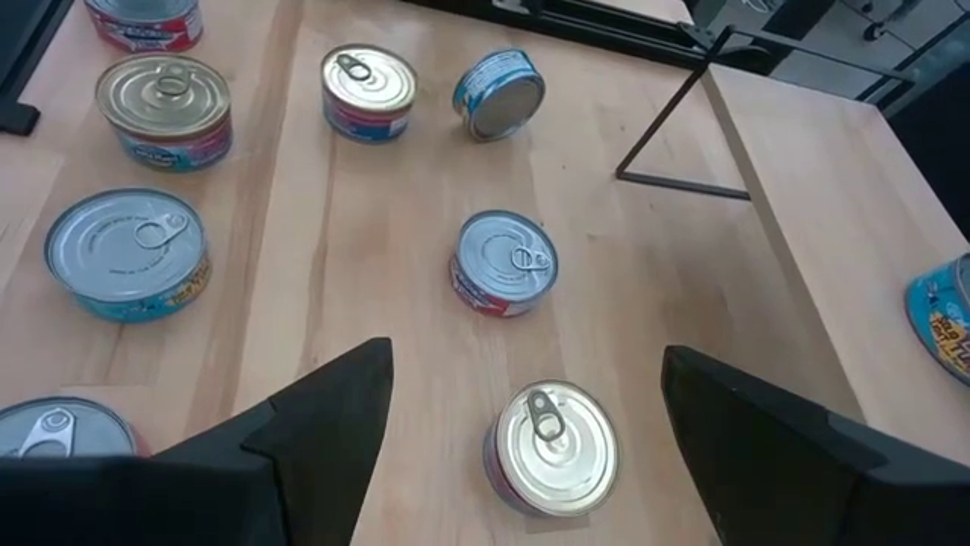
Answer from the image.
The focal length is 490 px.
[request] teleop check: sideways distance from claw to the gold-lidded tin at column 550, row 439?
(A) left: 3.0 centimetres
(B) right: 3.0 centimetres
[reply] B
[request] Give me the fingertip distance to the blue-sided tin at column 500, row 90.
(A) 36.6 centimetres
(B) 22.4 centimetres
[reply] A
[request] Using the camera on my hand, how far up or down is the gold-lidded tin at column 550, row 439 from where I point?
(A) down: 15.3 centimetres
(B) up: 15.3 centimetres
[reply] A
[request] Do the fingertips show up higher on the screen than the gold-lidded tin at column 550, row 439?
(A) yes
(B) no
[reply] A
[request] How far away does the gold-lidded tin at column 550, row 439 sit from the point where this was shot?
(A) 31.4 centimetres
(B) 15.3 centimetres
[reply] A
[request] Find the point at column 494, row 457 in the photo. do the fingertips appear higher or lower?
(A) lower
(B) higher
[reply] B
